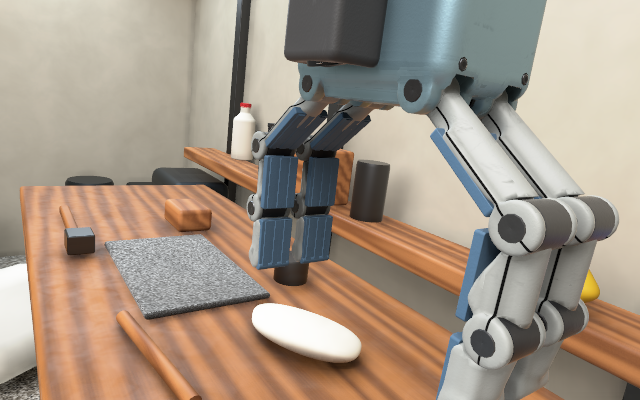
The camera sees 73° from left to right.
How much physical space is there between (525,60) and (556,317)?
0.282 ft

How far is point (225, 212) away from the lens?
1336 millimetres

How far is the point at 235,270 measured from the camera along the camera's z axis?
0.87 meters

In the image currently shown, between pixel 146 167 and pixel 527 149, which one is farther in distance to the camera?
pixel 146 167

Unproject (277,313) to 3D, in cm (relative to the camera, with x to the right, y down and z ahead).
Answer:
(-6.4, 17.1, 65.5)

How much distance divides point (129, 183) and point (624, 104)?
8.901 feet

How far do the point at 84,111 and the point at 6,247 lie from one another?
0.93 m

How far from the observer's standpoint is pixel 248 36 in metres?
2.24

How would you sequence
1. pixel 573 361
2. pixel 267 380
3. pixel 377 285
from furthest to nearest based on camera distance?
1. pixel 377 285
2. pixel 573 361
3. pixel 267 380

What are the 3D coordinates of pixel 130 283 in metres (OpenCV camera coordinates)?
(-0.333, 0.147, 0.763)

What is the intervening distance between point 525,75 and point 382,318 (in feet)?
2.20

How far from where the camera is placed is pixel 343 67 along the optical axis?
0.541ft

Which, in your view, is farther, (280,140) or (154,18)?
(154,18)

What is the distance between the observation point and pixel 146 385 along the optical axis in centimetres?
52.7

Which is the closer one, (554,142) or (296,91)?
(554,142)

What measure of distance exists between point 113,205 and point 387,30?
128.4 centimetres

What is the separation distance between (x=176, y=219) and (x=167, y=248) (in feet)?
0.52

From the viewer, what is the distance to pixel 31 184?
8.428 feet

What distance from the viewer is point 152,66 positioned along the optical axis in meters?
2.79

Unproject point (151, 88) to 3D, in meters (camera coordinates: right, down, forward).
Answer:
(-1.093, -0.723, 2.818)

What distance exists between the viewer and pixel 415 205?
4.426 feet

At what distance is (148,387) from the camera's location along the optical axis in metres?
0.52

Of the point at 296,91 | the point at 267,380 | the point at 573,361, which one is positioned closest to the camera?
the point at 267,380
